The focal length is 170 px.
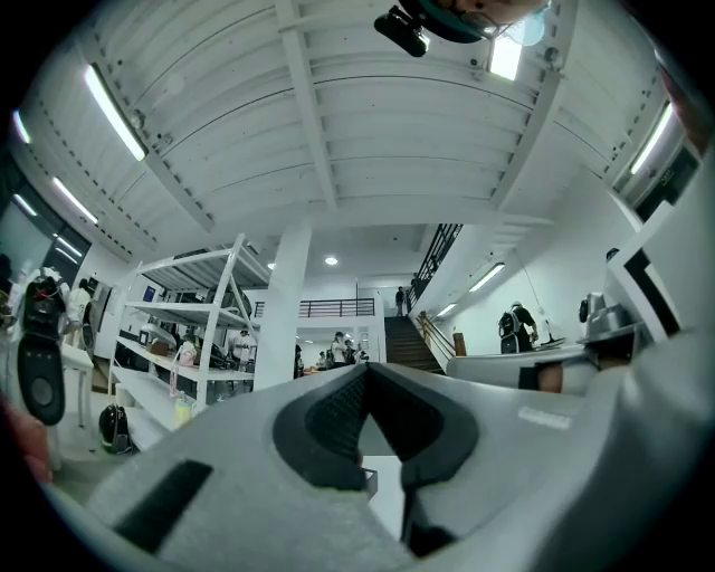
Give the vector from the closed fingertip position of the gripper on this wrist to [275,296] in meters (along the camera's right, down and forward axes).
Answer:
(-0.758, 0.059, 1.254)

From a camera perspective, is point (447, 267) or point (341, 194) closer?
point (341, 194)

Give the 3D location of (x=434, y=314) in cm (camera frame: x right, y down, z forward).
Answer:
(235.3, 101.0, 523.3)

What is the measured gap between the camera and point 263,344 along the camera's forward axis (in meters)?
1.177

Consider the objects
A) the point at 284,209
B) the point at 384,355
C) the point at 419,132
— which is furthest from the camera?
the point at 384,355

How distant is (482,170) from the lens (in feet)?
4.745

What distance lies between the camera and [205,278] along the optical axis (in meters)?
1.379

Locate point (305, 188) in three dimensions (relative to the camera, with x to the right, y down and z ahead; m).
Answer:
(-0.649, -1.100, 1.737)

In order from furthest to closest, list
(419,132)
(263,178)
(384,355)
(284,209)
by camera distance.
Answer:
(384,355) > (284,209) > (263,178) > (419,132)

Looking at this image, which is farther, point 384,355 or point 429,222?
point 384,355

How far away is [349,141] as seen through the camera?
4.216ft

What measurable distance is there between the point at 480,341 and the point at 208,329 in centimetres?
531.1

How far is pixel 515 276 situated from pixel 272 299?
4209 millimetres

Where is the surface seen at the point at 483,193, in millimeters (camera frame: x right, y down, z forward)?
(1542, -1148, 1730)

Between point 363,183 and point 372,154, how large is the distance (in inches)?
13.69

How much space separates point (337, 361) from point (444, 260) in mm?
3213

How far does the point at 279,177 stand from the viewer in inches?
61.58

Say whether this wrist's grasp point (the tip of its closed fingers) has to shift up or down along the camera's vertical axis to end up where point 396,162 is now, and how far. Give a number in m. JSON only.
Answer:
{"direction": "up", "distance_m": 1.286}

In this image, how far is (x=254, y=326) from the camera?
1270 mm

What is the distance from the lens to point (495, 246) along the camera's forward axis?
265.1 cm

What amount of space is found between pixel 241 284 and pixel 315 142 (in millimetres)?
1525

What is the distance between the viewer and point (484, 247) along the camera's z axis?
2451 millimetres

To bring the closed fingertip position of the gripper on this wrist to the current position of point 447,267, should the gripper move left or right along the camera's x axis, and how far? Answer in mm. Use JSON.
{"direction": "right", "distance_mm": 1816}

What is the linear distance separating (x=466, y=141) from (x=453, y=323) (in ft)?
17.254

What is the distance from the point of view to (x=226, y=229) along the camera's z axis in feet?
6.515

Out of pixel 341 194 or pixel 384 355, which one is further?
pixel 384 355

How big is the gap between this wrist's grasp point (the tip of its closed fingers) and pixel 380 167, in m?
1.910
